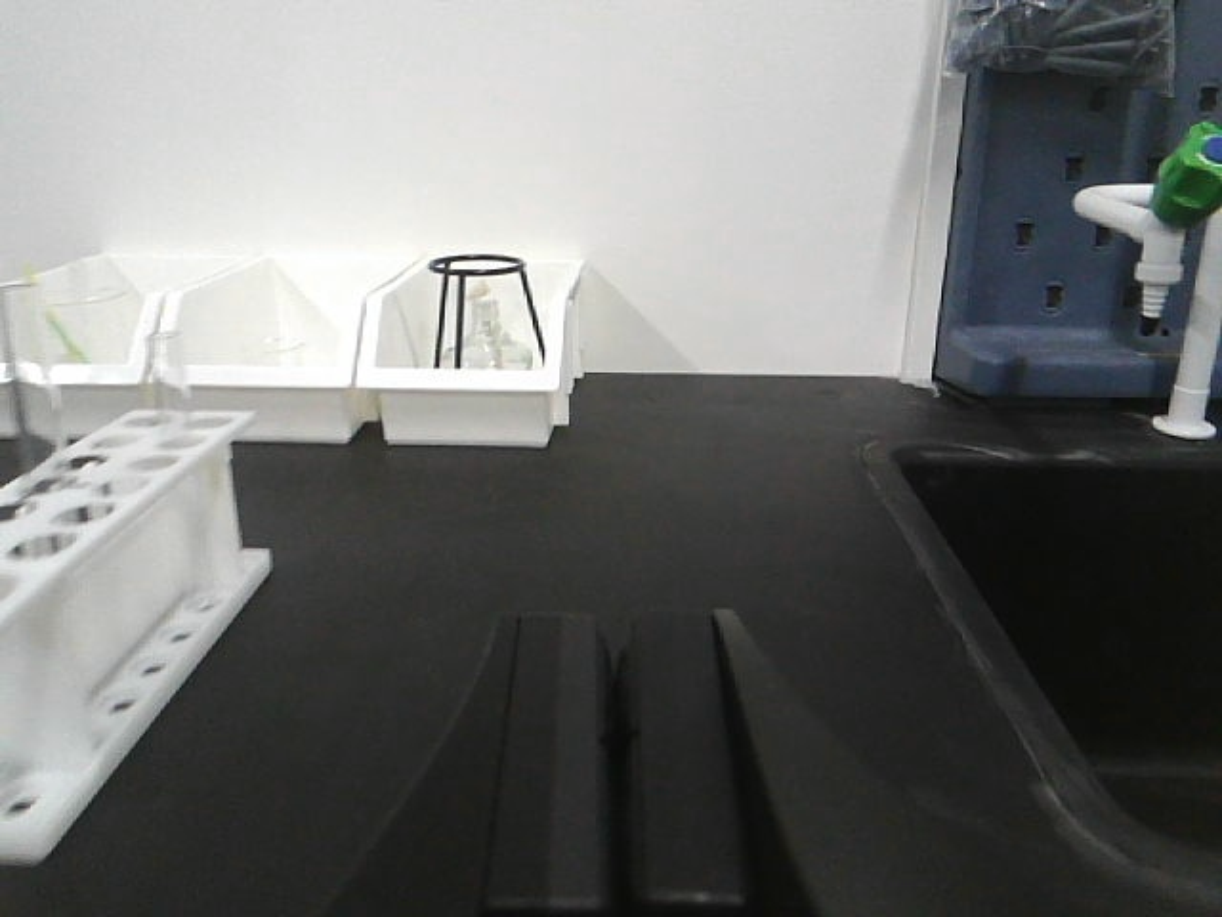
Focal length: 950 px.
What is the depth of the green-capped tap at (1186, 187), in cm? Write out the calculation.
Actual span: about 5.3 cm
Edge pixels: (1186, 136), (1186, 228)
Span in pixels = 228 - 136 = 92 px
Depth = focal length * actual span / span in pixels = 950 * 5.3 / 92 = 54.7 cm
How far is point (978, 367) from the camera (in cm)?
81.9
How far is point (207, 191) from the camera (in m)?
0.907
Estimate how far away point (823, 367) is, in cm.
93.7
